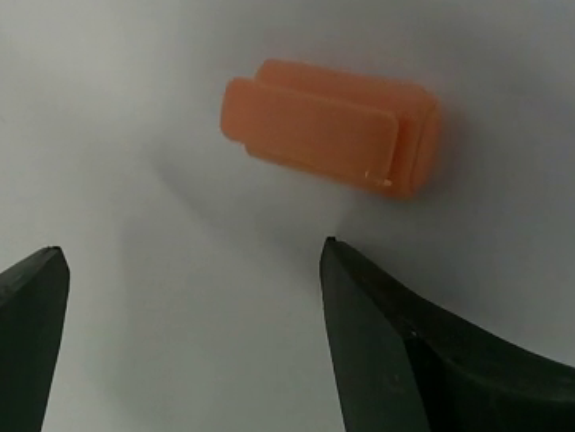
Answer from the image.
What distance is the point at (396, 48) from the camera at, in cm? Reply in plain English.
Along the camera's viewing axis, the point at (396, 48) is 13.4 centimetres out.

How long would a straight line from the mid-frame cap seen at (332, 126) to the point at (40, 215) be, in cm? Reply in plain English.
A straight line from the mid-frame cap seen at (332, 126) to the point at (40, 215) would be 11.8 centimetres long.

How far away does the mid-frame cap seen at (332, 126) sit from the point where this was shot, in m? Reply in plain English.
The mid-frame cap seen at (332, 126) appears at a camera distance of 0.126 metres.

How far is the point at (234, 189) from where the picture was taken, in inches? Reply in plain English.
The range from the camera to the point at (234, 189) is 6.3 inches.

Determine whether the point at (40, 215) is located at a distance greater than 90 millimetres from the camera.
yep

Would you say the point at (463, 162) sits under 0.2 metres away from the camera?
yep

